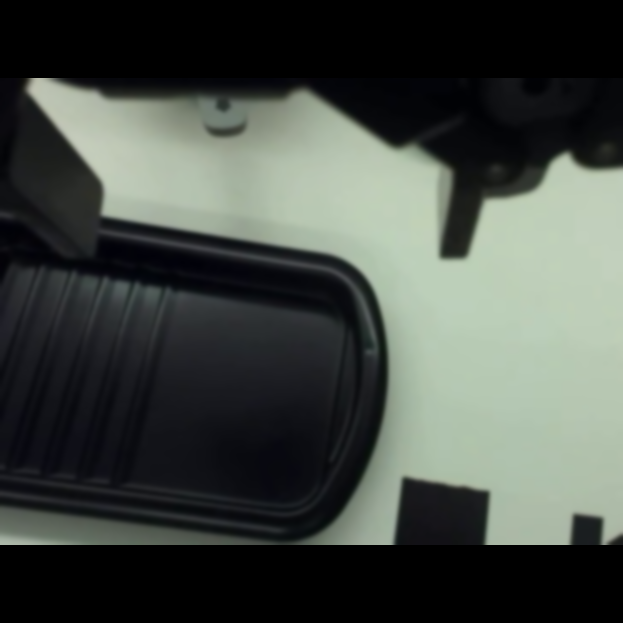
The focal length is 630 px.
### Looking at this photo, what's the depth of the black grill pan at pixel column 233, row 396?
13.9 inches.

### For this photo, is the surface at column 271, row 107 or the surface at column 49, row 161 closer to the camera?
The surface at column 49, row 161.

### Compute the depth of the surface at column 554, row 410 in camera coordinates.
13.9 inches.

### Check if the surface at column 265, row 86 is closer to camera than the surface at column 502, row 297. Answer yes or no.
Yes.

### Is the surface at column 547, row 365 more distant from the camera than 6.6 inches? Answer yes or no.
Yes.

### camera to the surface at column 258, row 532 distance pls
12.2 inches.

